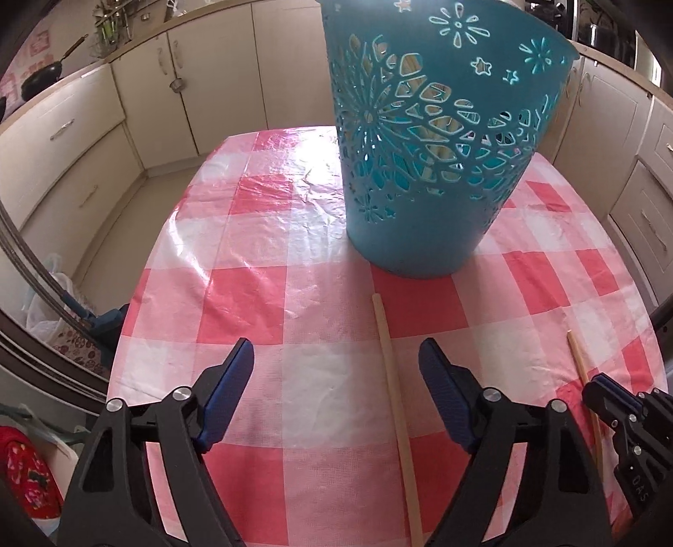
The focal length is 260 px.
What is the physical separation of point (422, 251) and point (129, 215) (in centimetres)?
131.2

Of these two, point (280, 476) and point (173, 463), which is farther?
point (280, 476)

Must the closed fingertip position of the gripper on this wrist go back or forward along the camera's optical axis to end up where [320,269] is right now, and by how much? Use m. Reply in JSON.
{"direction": "forward", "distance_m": 0.038}

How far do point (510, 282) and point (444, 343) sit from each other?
0.253 ft

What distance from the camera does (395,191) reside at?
115 millimetres

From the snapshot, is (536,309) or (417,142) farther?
(536,309)

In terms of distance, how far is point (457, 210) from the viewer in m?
0.110

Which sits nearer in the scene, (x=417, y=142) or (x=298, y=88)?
(x=417, y=142)

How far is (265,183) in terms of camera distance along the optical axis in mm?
228

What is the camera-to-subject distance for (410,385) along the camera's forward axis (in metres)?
0.123

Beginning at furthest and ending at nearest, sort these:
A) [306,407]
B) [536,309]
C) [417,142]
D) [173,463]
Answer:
[536,309] > [306,407] > [417,142] > [173,463]

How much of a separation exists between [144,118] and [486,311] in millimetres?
1412

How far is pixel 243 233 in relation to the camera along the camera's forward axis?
0.189 m

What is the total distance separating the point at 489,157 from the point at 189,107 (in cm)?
122.5

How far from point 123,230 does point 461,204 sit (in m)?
1.261

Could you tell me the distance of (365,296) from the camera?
0.157 meters

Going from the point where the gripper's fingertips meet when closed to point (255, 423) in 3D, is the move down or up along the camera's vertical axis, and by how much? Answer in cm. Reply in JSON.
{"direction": "down", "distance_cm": 4.1}

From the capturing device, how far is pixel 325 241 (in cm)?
18.5

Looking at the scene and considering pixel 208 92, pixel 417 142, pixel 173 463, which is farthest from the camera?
pixel 208 92

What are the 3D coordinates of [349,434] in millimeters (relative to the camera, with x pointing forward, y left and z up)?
(108, -7, -79)

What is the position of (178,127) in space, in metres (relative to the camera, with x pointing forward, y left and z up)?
(0.896, 0.722, 0.672)

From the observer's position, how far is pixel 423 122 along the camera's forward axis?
0.079 m

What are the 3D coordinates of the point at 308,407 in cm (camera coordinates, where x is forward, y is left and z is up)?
(11.7, 1.3, -6.7)

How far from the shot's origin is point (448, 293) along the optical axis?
156 millimetres

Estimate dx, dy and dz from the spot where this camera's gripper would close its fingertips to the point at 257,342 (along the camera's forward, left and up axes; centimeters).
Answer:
(0.8, 4.4, -0.4)

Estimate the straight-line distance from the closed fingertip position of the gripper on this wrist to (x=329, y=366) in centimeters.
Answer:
1.5

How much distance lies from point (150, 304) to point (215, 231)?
78 millimetres
